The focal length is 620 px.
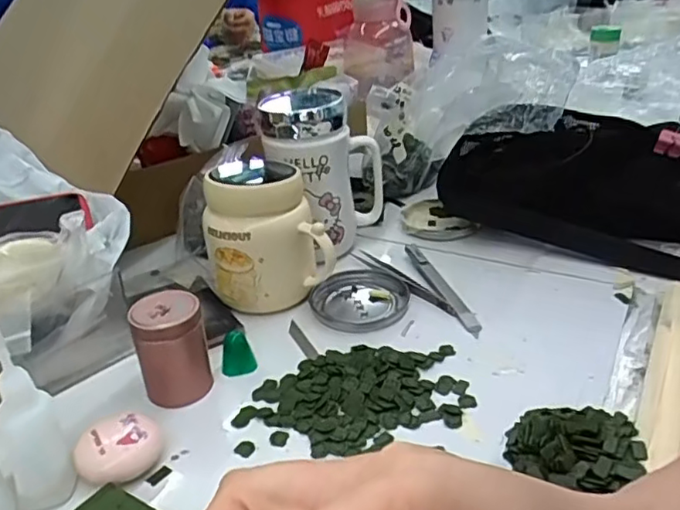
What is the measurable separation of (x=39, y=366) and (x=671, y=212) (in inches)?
20.13

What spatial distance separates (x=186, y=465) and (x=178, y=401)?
0.06m

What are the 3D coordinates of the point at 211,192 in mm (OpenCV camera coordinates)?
(-97, -47, 467)

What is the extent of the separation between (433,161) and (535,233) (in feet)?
0.58

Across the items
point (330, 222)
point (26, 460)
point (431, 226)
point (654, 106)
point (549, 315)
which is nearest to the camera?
point (26, 460)

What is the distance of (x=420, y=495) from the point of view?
15.0 cm

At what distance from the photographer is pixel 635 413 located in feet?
1.22

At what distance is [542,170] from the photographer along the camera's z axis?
538 mm

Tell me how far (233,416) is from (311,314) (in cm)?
11.3

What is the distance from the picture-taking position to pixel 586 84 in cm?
68.3

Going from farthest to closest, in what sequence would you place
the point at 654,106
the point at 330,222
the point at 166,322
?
the point at 654,106 > the point at 330,222 > the point at 166,322

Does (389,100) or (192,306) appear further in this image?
(389,100)

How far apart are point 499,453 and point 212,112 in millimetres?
430

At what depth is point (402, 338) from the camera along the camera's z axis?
0.46 metres

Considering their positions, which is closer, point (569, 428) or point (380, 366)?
point (569, 428)

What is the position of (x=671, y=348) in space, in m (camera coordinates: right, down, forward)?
(0.224, 0.063, 0.420)

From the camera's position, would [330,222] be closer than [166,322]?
No

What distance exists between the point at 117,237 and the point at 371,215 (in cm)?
23.4

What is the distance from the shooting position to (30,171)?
51.2 cm

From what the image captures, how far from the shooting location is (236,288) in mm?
487

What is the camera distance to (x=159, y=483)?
36.0 centimetres

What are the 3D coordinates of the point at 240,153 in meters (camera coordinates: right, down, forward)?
(-0.095, -0.097, 0.595)

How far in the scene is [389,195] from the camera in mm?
683
